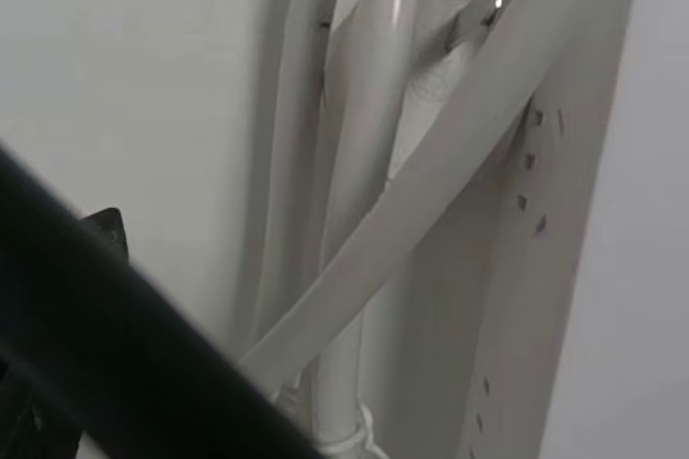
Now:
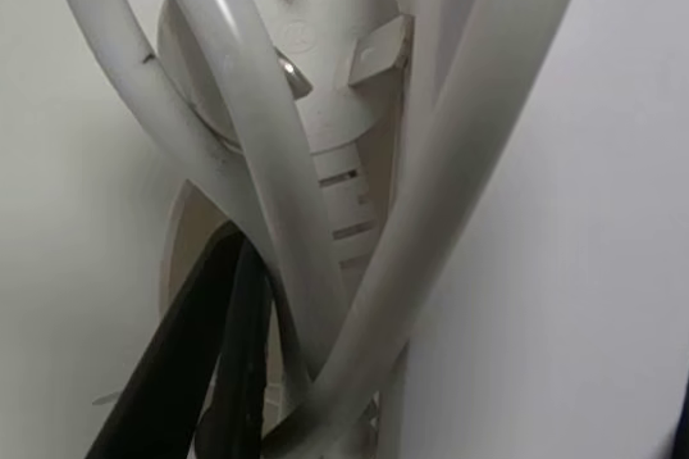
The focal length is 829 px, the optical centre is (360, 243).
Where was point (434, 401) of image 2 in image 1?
moved
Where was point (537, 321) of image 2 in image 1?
moved
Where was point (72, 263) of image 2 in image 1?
out of view
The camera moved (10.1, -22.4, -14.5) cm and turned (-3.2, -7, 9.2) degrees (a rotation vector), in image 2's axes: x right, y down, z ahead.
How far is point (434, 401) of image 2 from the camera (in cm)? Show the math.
In image 1: it moved, so can't triangulate
Depth ≈ 8.6 cm
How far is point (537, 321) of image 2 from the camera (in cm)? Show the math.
In image 1: it moved, so can't triangulate
Depth ≈ 8.3 cm
